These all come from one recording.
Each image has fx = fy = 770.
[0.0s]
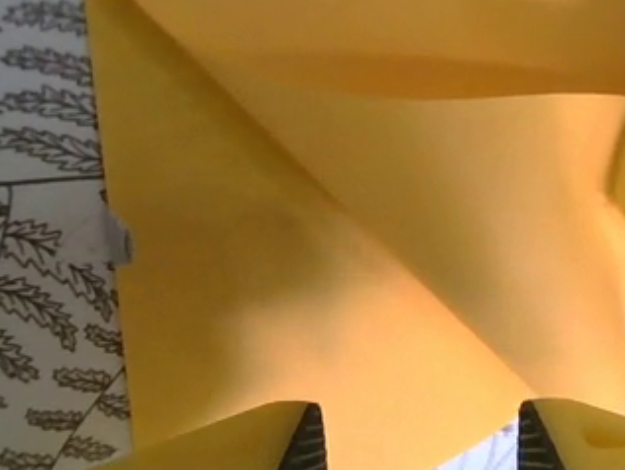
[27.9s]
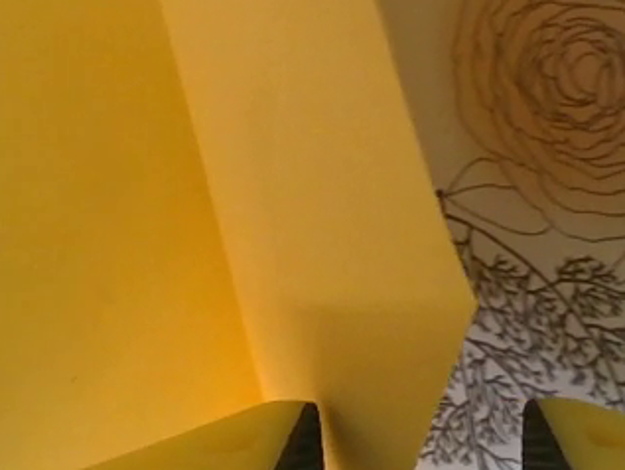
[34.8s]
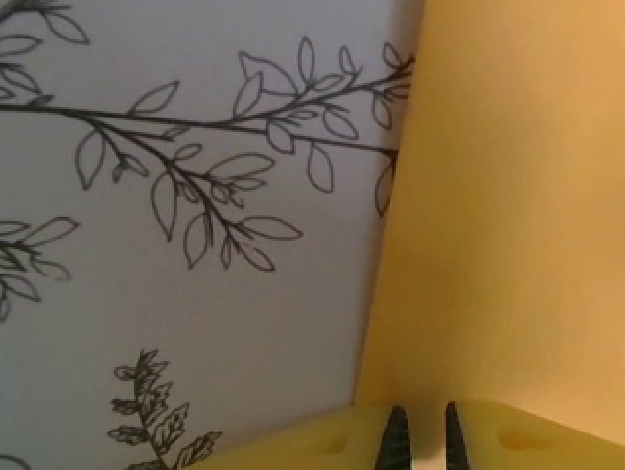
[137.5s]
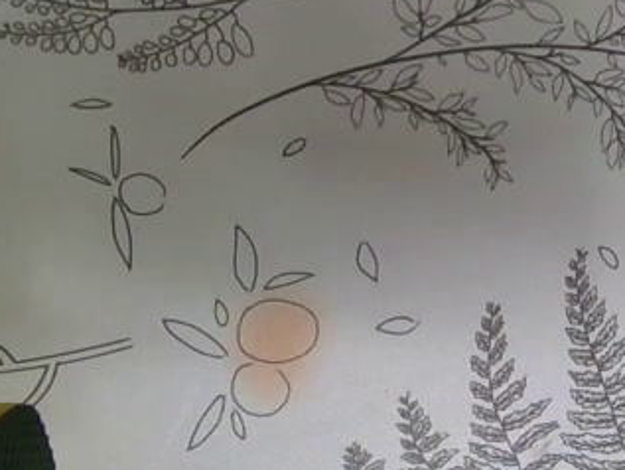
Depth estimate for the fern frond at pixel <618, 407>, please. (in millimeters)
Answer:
139
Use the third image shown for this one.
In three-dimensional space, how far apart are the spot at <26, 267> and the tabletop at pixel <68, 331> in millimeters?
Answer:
8
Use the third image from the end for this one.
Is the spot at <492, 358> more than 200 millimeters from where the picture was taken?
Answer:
no
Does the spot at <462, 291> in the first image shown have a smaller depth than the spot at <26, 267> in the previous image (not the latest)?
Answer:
no
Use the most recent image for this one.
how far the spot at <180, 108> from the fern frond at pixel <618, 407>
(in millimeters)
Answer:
94
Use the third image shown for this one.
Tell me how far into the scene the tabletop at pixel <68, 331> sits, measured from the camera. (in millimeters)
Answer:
75
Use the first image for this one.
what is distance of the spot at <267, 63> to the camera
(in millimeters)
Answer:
90
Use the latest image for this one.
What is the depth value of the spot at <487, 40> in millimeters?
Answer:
119
